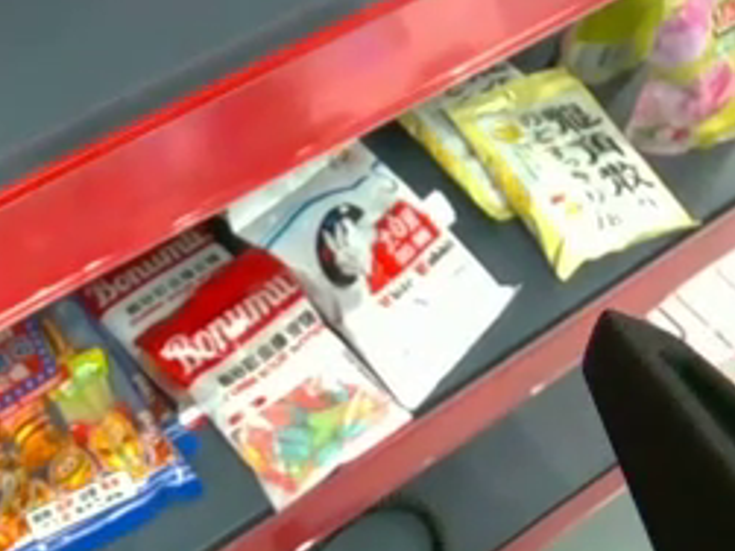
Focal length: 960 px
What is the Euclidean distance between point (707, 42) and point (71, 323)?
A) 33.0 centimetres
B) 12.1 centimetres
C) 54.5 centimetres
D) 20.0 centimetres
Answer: C) 54.5 centimetres
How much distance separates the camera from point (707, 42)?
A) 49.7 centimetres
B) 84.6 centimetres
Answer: B) 84.6 centimetres
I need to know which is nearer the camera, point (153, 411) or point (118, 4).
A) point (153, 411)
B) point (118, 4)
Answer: B) point (118, 4)
